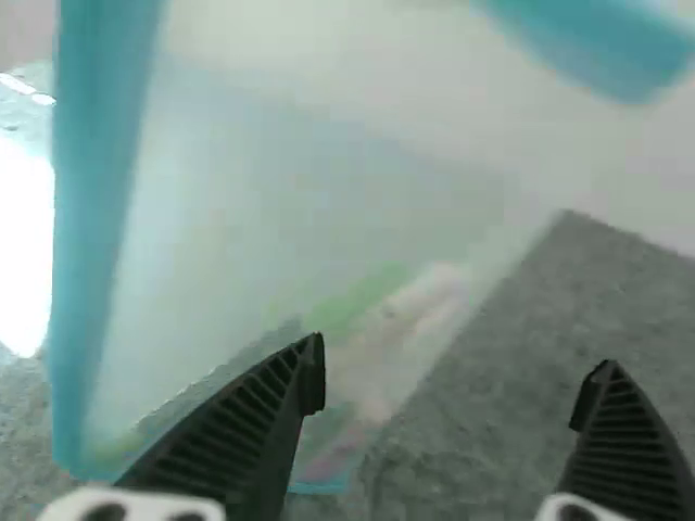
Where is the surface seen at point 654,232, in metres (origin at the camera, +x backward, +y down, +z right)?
(-0.423, -0.024, 0.255)

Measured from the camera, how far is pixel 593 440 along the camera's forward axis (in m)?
0.087

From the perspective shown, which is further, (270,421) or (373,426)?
(373,426)

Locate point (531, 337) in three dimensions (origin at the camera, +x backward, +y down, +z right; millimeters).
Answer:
(-353, 55, 125)

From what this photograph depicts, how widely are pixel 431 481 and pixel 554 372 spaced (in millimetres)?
116

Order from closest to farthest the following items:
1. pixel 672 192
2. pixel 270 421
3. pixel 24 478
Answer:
1. pixel 270 421
2. pixel 24 478
3. pixel 672 192

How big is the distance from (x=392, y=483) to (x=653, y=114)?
1.102 ft

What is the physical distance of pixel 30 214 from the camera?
42.5cm

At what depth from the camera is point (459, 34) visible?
16.17 inches

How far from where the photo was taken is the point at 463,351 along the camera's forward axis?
343mm

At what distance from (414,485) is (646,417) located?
0.220 metres

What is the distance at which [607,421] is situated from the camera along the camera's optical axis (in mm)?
90

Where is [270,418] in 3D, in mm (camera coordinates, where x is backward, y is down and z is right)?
(-103, 33, -18)

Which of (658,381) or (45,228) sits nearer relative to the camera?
(658,381)

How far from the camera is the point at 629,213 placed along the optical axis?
428 mm

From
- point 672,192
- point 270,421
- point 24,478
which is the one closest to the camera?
point 270,421

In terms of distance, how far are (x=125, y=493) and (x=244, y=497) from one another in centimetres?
2.0

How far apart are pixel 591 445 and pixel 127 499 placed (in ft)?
0.253

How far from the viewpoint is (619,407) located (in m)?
0.092

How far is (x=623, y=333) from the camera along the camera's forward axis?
360mm

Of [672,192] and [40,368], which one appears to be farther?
[672,192]

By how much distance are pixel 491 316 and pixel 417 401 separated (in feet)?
0.298

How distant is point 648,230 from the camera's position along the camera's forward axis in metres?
0.425
